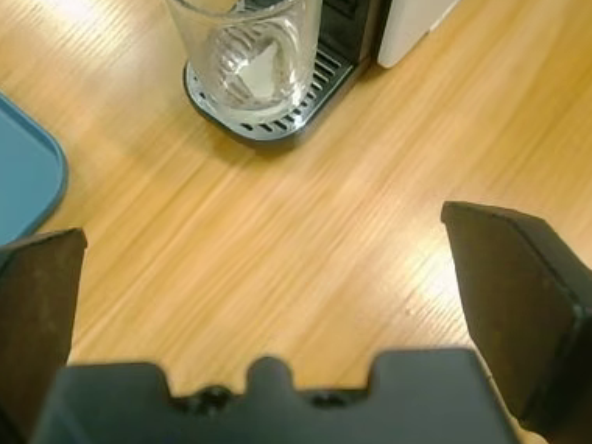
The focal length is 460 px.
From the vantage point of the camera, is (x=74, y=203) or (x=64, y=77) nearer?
(x=74, y=203)

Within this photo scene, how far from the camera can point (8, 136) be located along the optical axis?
0.284 m

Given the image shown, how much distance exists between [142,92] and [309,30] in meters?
0.133

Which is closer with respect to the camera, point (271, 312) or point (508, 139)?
point (271, 312)

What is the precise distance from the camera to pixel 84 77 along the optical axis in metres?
0.302

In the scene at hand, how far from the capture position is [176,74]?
0.993 feet

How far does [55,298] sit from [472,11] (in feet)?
1.025

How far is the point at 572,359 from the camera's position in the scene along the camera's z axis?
7.7 cm

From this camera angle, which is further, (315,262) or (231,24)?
(315,262)

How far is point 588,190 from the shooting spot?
27.6 centimetres

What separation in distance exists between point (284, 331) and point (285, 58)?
137mm

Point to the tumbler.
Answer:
(243,7)

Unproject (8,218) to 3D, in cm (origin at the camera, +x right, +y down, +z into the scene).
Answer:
(-17.2, -0.2, 26.7)

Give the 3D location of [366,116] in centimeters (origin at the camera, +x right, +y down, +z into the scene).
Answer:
(4.3, -6.4, 29.2)

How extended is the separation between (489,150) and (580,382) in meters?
0.227

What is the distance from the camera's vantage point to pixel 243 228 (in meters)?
0.268

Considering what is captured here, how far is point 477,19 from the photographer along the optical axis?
12.38 inches

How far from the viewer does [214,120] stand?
0.264 metres
